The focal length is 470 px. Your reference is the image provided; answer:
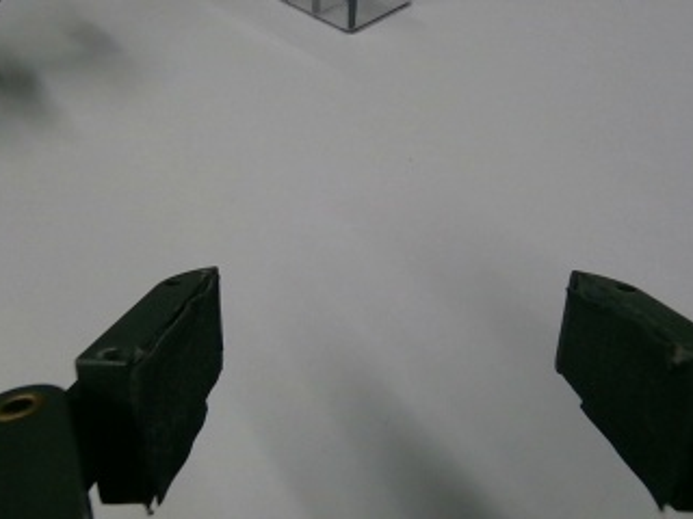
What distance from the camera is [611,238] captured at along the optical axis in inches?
7.23

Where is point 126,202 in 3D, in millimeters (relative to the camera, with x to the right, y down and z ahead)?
(-117, -31, 250)

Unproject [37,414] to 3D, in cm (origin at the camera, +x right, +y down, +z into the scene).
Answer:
(-4.0, 2.0, 6.0)

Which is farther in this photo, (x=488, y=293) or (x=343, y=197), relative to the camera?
(x=343, y=197)

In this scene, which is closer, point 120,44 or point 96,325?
point 96,325

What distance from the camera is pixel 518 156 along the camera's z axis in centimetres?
22.0

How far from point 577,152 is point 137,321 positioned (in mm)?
206

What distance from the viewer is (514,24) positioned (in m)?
0.294

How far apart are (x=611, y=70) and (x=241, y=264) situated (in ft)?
0.714

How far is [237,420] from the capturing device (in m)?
0.163

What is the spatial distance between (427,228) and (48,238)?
0.636 feet

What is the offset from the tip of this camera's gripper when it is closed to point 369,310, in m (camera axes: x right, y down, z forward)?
(0.001, 0.013, 0.070)

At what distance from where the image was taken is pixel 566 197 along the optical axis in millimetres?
200

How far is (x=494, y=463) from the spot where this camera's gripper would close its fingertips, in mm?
72

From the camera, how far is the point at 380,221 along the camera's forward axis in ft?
0.687

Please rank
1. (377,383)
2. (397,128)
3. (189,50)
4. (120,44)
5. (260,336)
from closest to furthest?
(377,383) < (260,336) < (397,128) < (189,50) < (120,44)

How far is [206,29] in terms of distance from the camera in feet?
1.210

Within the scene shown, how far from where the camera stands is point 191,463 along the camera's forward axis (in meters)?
0.157

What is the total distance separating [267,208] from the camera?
227 mm

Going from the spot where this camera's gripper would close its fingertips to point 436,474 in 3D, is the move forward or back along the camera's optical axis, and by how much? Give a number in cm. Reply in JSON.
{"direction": "forward", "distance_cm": 3.0}

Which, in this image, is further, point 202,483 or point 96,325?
point 96,325

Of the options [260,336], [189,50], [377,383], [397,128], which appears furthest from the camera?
[189,50]

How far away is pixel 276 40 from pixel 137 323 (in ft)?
1.019

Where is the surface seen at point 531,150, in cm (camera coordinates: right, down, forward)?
(8.7, -5.1, 22.1)

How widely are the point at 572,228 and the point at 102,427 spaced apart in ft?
0.591

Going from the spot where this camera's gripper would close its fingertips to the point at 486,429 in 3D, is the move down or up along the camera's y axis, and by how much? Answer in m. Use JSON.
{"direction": "down", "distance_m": 0.047}

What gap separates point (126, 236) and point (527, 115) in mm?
210
